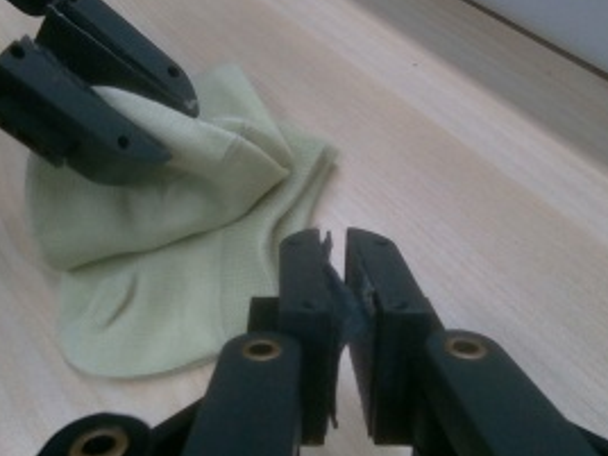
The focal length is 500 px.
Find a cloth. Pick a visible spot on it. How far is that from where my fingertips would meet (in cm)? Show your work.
Where the fingertips would meet: pixel (326, 264), depth ≈ 11.2 cm
Cloth: pixel (159, 243), depth ≈ 15.7 cm
Ahead = object depth − fingertip depth = 15.7 − 11.2 = 4.5 cm
Right of the fingertips ≈ -4.9 cm
Down from the fingertips ≈ -0.4 cm
Total distance = √(ahead² + right² + down²) = √(4.5² + (-4.9)² + (-0.4)²) = 6.7 cm
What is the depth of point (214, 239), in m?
0.152
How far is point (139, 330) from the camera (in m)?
0.150
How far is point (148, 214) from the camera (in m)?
0.151
